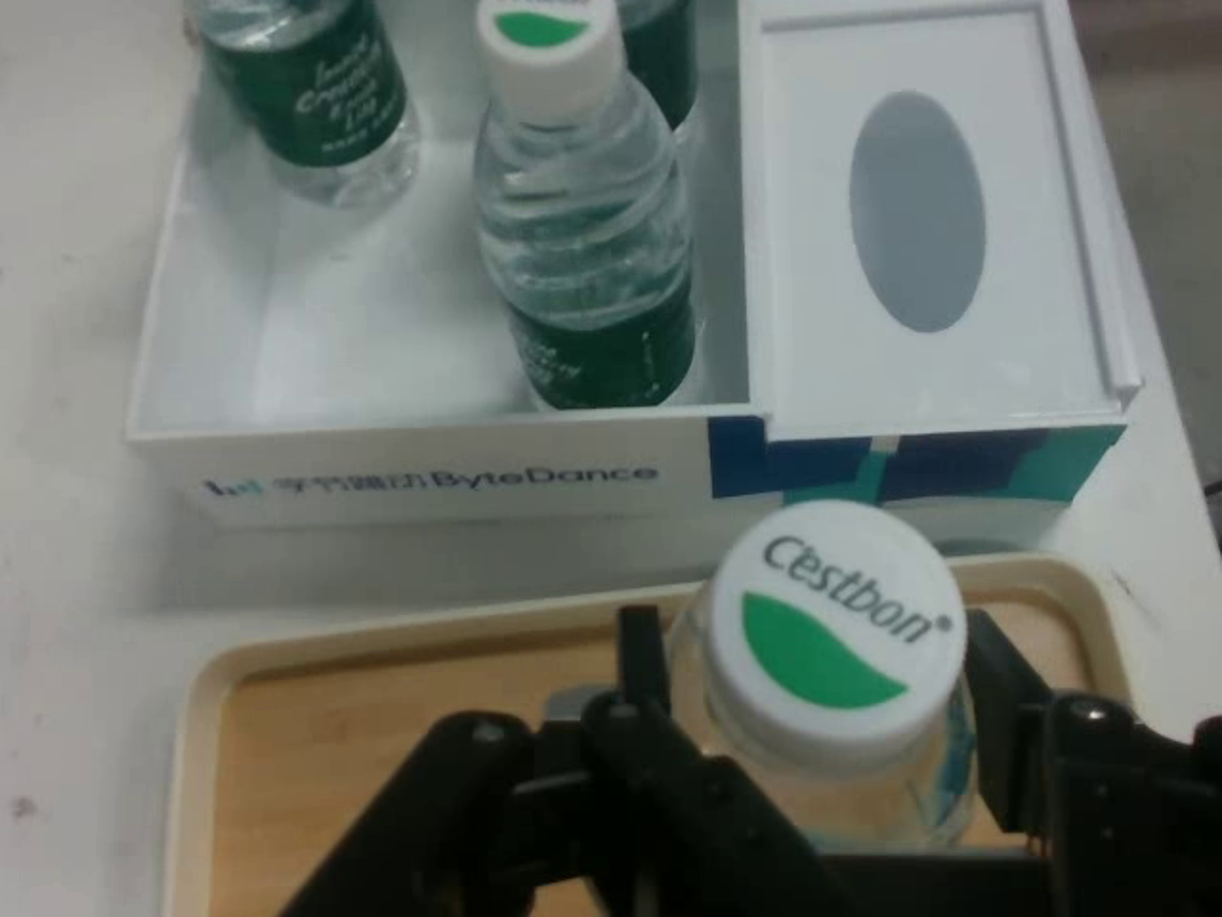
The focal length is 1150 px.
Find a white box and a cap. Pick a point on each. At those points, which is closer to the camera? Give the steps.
White box: at (329, 377), depth ≈ 44.1 cm
Cap: at (554, 52), depth ≈ 25.1 cm
Depths: 25.1 < 44.1
Closer: cap
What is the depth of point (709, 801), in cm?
10.8
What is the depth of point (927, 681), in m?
0.14
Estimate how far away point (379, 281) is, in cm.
45.6
